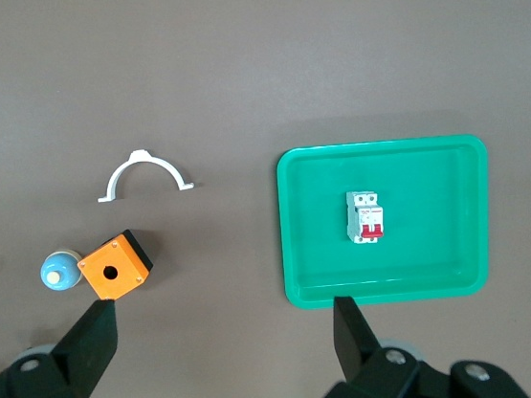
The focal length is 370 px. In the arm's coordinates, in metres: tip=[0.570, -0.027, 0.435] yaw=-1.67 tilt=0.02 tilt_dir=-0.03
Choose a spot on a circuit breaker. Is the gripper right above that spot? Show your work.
Circuit breaker: at (365, 225)
Spot straight below the gripper: (240, 181)
Gap right in the image ~ 0.183 m
Gap up in the image ~ -0.059 m
Image right, in the arm's axes = (cos(yaw), sin(yaw)) = (cos(-1.67), sin(-1.67)) = (-0.099, -0.995)
Image up, in the arm's axes = (-sin(yaw), cos(yaw)) = (0.995, -0.099)
Move = gap right * image right + gap up * image up = 0.183 * (-0.099, -0.995) + (-0.059) * (0.995, -0.099) = (-0.077, -0.176) m
New position = tip + move = (0.570, -0.027) + (-0.077, -0.176) = (0.493, -0.203) m
Distance to move = sqrt((-0.077)**2 + (-0.176)**2) = 0.192 m
Lined up (within 0.02 m)? 0.192 >= 0.02, so no
